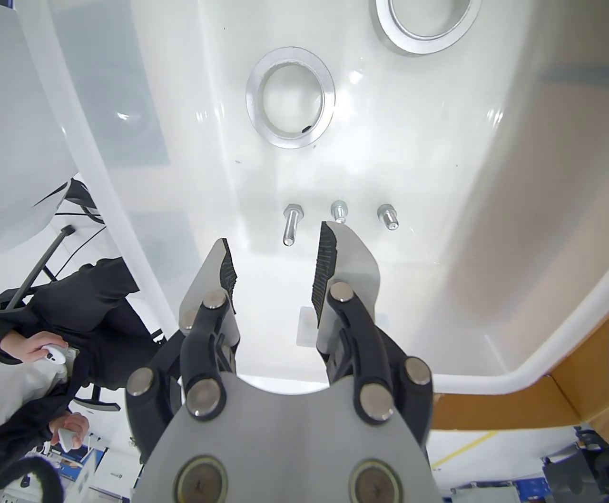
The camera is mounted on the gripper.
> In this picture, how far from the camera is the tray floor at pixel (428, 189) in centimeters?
15.5 cm
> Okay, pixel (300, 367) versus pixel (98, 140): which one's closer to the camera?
pixel (98, 140)
